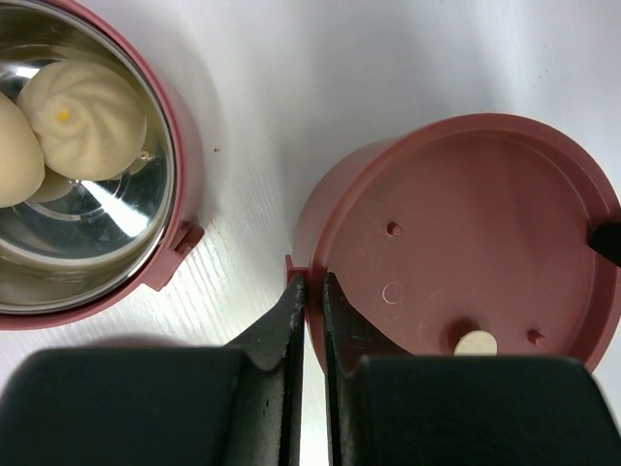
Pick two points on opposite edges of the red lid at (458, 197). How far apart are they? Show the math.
True size ≈ 9.7 cm
Opposite edges: (455, 346), (461, 116)
Size in the image = √((461 − 455)² + (346 − 116)²) = 230 px
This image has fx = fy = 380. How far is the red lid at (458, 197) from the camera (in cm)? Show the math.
Distance = focal length × true size / size in the image = 380 × 9.7 / 230 = 16.0 cm
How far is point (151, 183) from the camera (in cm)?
21.9
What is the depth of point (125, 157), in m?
0.196
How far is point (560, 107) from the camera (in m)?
0.258
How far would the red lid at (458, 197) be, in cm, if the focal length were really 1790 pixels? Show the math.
Distance = focal length × true size / size in the image = 1790 × 9.7 / 230 = 75.5 cm
